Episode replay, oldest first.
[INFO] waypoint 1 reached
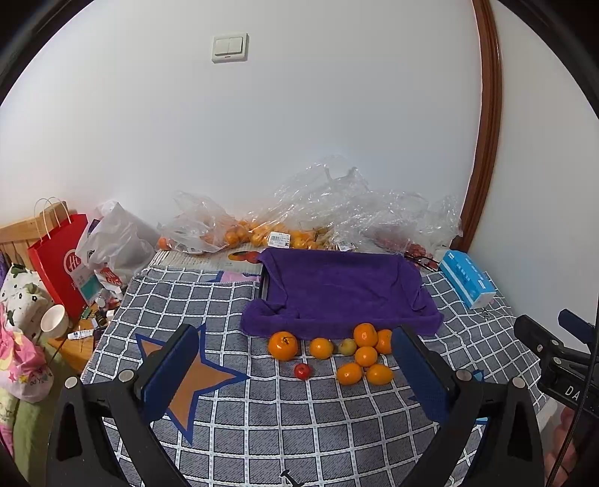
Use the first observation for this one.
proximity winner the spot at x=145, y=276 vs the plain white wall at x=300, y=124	the spot at x=145, y=276
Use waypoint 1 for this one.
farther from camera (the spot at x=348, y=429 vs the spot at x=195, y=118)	the spot at x=195, y=118
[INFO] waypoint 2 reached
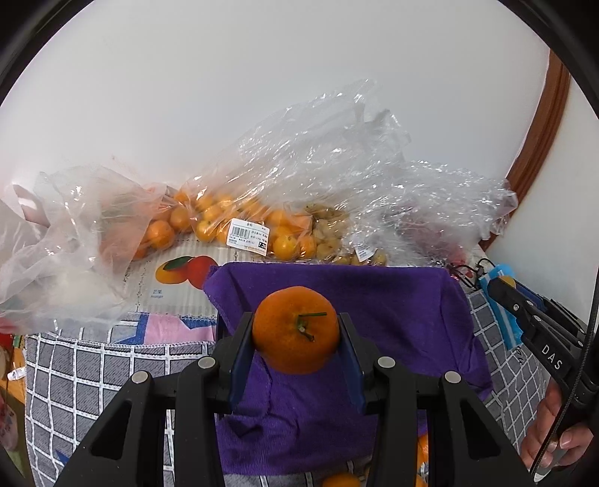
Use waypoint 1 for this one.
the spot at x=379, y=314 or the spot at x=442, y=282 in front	the spot at x=379, y=314
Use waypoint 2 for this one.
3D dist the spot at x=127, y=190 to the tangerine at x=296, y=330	23 cm
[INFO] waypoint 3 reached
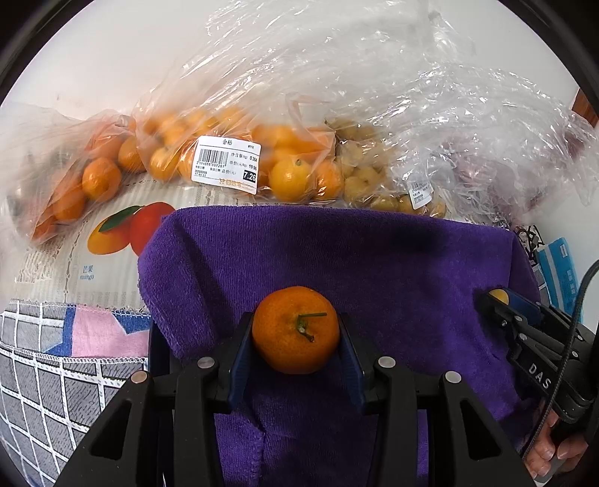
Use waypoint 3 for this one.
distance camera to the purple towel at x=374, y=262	15 cm
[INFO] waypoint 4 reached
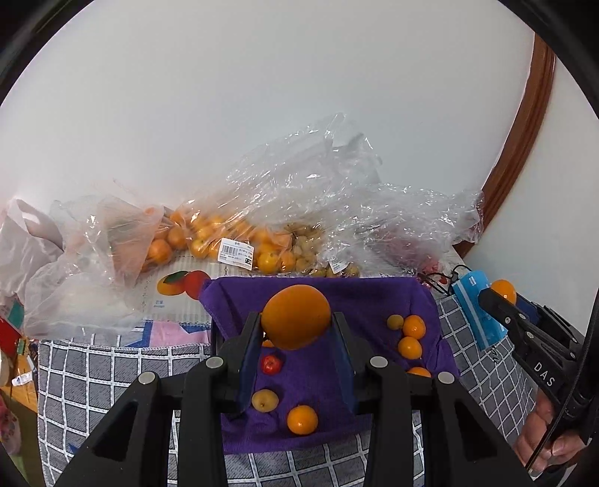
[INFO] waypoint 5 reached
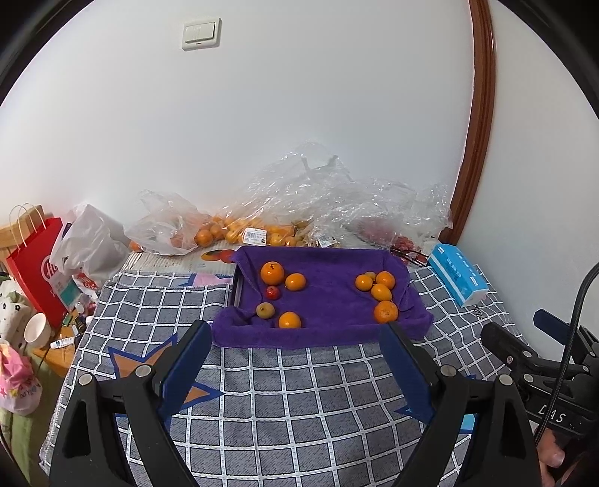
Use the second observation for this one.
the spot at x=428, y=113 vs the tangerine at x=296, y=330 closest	the tangerine at x=296, y=330
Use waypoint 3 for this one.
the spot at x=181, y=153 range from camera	15 cm
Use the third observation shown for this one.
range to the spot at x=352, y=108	15 cm
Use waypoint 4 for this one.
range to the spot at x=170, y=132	27 cm
